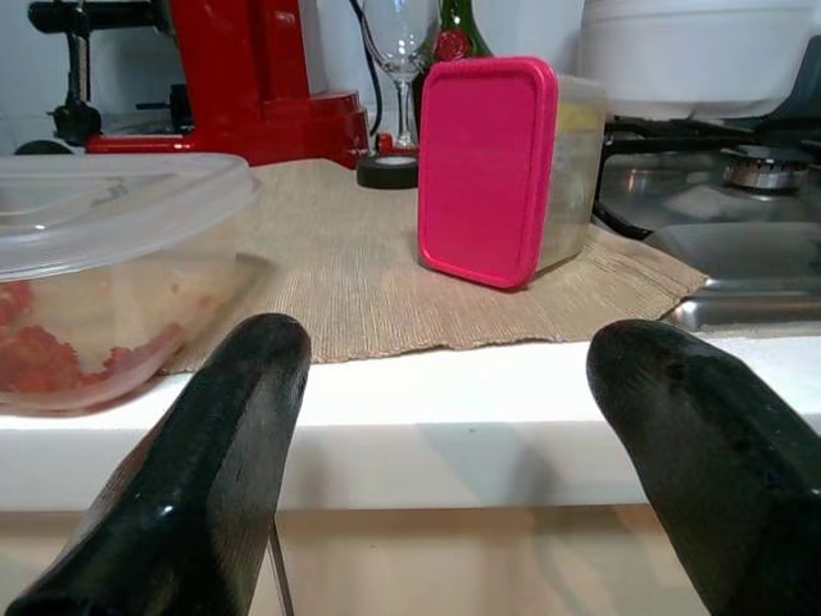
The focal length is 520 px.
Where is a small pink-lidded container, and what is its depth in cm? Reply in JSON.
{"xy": [511, 128], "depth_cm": 20.7}
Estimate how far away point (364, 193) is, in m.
0.419
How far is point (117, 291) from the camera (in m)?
0.154
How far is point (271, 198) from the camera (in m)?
0.405
